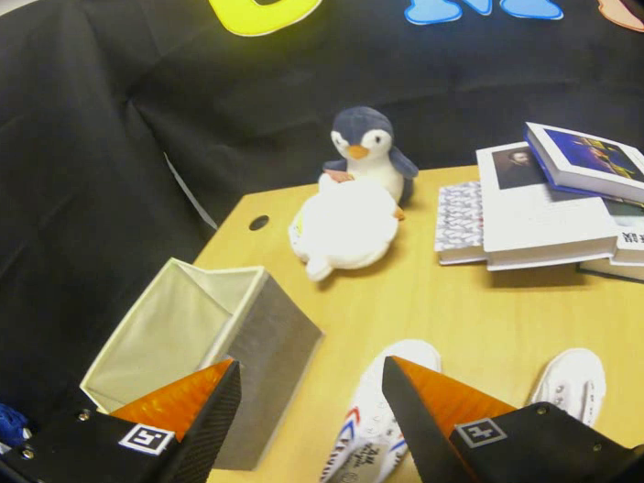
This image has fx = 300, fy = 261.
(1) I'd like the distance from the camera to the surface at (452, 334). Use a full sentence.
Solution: The estimated depth of the surface at (452, 334) from the camera is 33 centimetres.
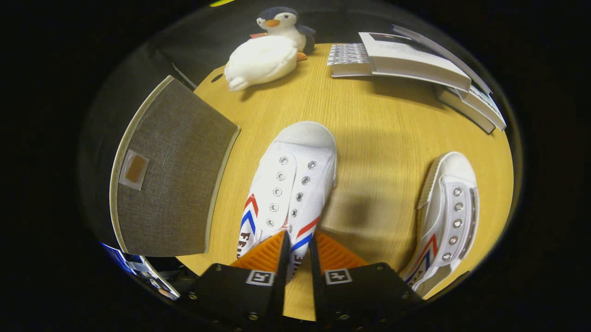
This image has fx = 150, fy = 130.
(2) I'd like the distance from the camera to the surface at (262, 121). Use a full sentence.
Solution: The estimated depth of the surface at (262, 121) from the camera is 24 centimetres.
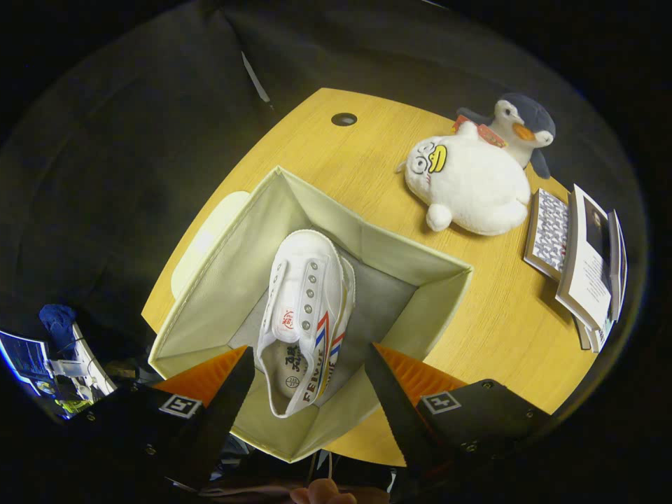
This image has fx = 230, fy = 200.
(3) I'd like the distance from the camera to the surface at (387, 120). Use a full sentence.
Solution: The estimated depth of the surface at (387, 120) from the camera is 44 centimetres.
